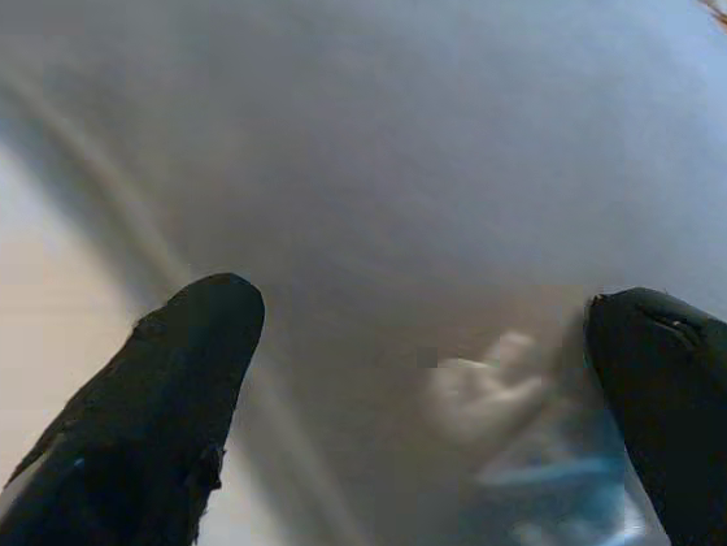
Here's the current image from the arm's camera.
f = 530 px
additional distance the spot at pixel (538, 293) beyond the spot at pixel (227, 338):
24 mm
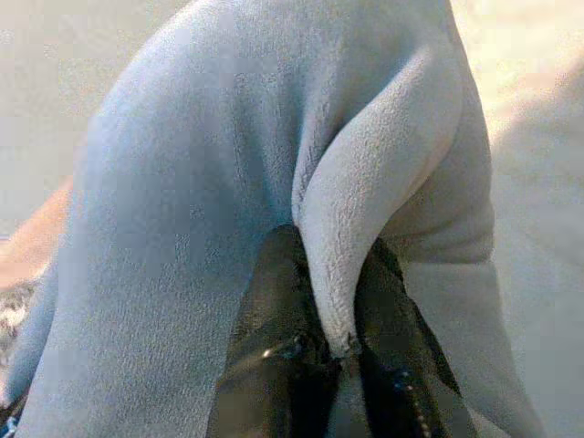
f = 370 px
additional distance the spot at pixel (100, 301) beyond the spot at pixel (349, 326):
30 mm
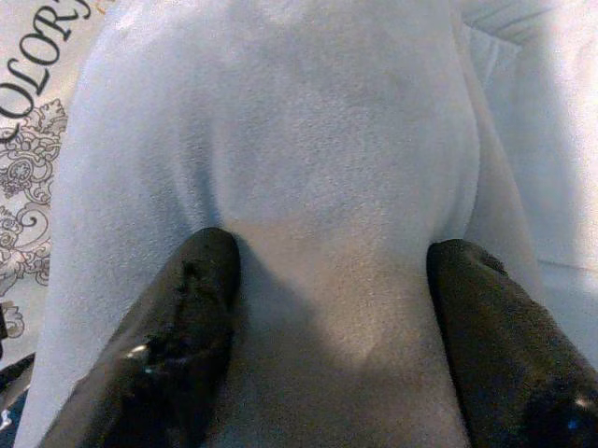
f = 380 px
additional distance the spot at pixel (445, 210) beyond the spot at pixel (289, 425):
20 mm
